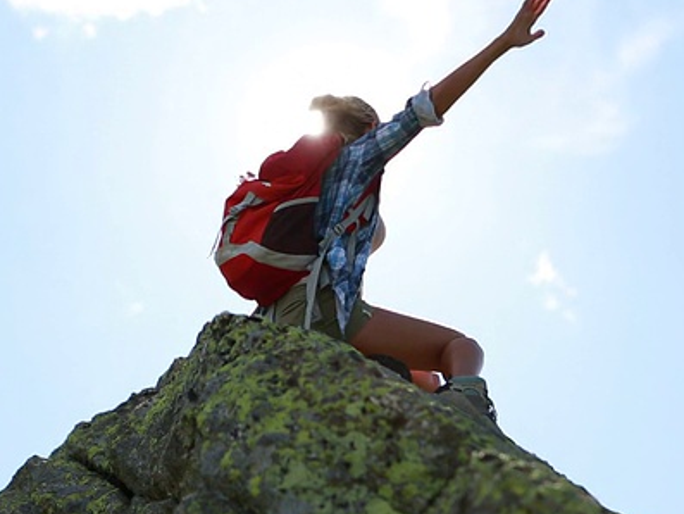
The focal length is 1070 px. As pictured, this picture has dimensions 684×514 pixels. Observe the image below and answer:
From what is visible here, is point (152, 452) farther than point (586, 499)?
Yes

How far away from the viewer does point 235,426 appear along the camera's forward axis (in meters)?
6.20

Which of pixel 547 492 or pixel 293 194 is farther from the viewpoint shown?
pixel 293 194

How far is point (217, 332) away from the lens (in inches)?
285

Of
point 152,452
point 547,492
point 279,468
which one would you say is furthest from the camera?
point 152,452

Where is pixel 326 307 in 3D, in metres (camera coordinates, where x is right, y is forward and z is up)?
(-0.12, 8.63, -0.41)

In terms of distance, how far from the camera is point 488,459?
4.99 meters

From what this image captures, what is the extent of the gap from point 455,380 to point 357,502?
2.72 meters

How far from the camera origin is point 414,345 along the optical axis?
8.75 metres

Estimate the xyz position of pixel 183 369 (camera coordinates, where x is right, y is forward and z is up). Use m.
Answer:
(-1.19, 8.08, -0.85)

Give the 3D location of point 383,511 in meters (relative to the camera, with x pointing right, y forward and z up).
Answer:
(0.21, 5.32, -1.26)

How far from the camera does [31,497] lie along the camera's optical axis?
28.3ft

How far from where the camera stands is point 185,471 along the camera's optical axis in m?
6.62

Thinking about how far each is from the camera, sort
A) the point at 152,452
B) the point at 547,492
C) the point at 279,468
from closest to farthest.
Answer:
1. the point at 547,492
2. the point at 279,468
3. the point at 152,452

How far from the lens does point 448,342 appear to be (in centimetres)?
867

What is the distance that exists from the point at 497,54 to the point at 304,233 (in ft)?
6.84

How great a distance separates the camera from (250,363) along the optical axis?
6599mm

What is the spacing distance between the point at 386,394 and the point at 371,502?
673 millimetres

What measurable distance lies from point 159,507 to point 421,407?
2.29 metres

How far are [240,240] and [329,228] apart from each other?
74 centimetres

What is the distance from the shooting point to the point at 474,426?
568 cm

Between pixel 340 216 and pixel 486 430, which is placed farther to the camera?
pixel 340 216

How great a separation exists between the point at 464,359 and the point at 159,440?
2.42 meters
